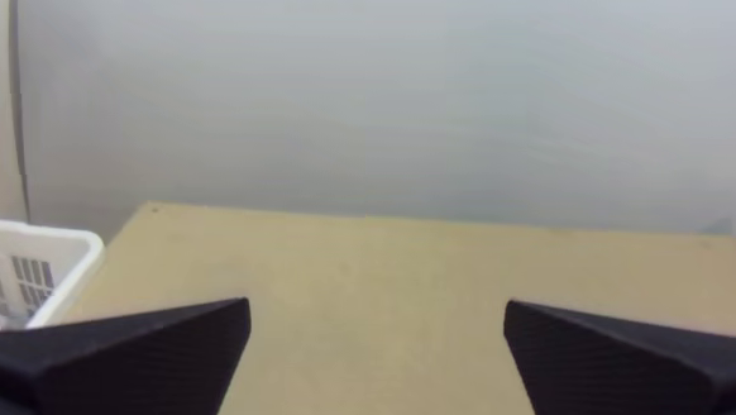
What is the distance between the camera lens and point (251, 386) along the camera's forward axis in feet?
0.977

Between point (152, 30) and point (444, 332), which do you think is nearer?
point (444, 332)

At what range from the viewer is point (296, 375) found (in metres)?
0.316

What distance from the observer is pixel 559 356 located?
8.0 cm

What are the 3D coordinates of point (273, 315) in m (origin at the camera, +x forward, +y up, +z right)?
(0.380, -0.098, -0.085)

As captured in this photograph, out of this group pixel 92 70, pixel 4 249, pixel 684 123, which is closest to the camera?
pixel 4 249

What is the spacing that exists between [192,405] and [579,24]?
73.6 cm

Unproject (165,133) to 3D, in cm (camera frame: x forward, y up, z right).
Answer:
(65.6, 12.0, -33.4)

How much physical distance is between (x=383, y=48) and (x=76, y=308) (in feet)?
1.736

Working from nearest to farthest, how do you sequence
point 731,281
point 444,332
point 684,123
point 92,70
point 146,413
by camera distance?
point 146,413 → point 444,332 → point 731,281 → point 92,70 → point 684,123

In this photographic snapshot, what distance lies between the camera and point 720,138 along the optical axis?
2.266 ft

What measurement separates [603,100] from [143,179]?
808 mm

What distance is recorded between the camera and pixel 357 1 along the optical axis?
0.592 metres

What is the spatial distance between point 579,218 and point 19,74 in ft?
3.587

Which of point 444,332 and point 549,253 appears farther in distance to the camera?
point 549,253

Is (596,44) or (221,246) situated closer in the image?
(221,246)

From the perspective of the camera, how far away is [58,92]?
616mm

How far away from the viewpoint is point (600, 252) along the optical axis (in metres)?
0.551

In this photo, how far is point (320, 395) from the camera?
299 millimetres

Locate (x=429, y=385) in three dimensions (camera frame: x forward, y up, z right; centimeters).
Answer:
(31.9, -13.9, 4.7)

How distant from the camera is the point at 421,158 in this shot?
0.691 metres

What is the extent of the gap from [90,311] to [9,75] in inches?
23.88

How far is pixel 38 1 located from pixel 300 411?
0.790 m
